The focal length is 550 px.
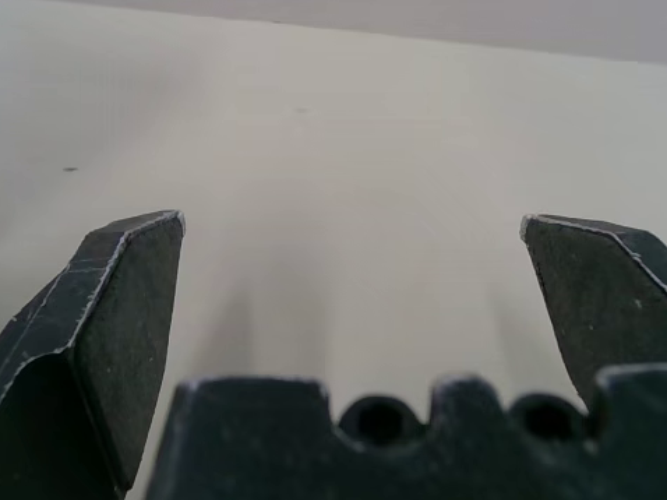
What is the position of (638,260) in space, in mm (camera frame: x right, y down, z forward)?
(41, 1, 74)

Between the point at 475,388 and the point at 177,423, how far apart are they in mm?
30

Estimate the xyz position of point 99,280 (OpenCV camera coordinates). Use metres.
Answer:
(-0.029, 0.004, 0.068)

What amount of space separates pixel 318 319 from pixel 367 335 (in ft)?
0.043

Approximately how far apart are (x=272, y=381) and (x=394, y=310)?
0.092 meters

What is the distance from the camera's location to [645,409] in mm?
53

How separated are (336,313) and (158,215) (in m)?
0.063

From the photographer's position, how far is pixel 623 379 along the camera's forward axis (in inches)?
2.17

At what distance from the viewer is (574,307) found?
8.9cm

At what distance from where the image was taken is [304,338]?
137 millimetres

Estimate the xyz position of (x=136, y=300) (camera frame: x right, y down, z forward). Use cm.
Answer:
(-2.7, 0.7, 7.6)

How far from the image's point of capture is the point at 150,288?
83mm

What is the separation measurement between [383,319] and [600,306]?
69mm

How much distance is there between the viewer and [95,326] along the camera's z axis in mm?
63

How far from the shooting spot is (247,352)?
132mm

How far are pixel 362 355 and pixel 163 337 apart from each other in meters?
0.061

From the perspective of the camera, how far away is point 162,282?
9.0 cm

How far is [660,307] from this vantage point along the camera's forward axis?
0.228 ft
